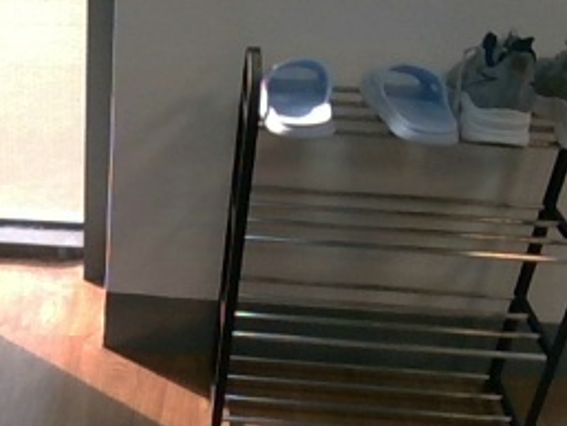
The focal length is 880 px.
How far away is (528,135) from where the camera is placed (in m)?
1.145

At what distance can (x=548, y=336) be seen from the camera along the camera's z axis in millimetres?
1470

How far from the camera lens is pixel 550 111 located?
1.143 metres

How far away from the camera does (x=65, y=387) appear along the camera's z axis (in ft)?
4.208

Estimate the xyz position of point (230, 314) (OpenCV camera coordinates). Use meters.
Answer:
(-0.074, 0.142, 1.247)

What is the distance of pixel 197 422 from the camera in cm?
123.9

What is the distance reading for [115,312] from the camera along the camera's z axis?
1.405 m

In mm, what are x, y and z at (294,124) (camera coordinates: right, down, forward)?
(10, -104, 1110)

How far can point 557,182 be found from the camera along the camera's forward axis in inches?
53.81

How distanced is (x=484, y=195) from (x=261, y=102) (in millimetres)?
431

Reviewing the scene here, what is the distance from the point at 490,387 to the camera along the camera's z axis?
1403 mm

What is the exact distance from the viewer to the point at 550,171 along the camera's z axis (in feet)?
4.529

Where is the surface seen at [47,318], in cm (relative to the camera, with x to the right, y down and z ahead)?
(-39.7, 17.5, 144.8)
